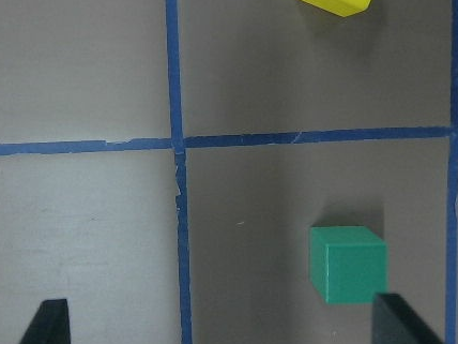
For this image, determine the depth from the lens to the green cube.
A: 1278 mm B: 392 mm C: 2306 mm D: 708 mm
B

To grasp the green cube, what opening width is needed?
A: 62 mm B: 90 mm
A

